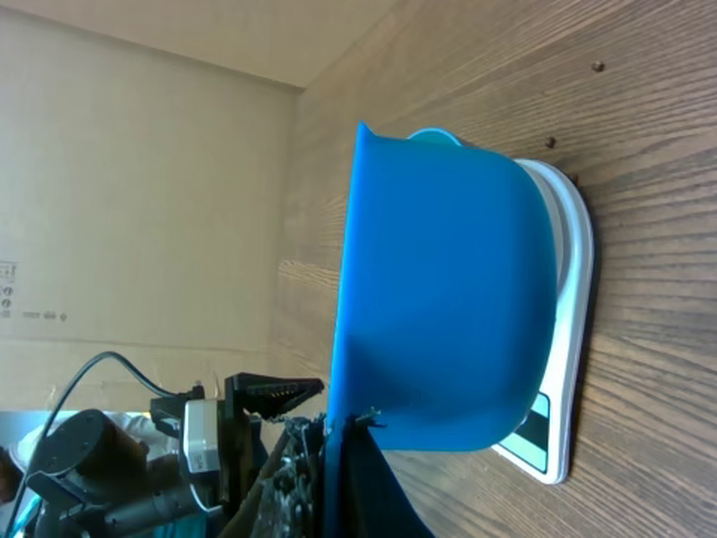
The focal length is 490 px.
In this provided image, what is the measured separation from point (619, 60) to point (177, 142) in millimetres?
872

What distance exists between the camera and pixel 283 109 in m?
1.069

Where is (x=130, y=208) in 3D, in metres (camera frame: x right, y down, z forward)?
(-0.469, -0.124, 0.977)

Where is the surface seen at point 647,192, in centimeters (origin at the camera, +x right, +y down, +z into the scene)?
(17.3, -4.6, 29.5)

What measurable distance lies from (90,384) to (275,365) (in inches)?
15.29

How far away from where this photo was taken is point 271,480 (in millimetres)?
67

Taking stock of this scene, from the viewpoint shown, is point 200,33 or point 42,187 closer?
point 200,33

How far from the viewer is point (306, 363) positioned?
84.8 cm

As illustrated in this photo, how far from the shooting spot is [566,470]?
324mm

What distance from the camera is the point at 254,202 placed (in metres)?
1.078

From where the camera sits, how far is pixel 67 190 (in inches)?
36.50

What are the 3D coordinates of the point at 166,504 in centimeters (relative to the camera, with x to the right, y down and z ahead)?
(-15.9, 19.5, 39.4)

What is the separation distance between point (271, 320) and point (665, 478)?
3.035ft

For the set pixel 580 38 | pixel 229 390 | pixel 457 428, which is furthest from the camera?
pixel 229 390

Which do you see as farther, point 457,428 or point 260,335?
point 260,335

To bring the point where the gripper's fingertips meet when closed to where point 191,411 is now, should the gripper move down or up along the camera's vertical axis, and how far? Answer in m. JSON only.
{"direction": "down", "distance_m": 0.071}

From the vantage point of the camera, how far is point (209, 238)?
105.1 centimetres

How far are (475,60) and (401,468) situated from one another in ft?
1.398

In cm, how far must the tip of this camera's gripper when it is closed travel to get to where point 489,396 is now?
3.5

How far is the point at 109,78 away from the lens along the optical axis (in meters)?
0.917

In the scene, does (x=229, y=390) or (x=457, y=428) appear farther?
(x=229, y=390)

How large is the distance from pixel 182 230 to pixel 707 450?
0.967m

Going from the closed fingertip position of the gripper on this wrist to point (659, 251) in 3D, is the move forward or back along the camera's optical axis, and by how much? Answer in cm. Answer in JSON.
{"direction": "forward", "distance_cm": 19.0}

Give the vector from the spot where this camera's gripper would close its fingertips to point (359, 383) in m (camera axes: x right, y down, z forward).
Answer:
(0.004, -0.011, 0.005)

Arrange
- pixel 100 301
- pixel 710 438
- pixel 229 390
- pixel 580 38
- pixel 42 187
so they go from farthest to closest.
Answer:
pixel 100 301 → pixel 42 187 → pixel 229 390 → pixel 580 38 → pixel 710 438

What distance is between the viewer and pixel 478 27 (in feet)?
1.548
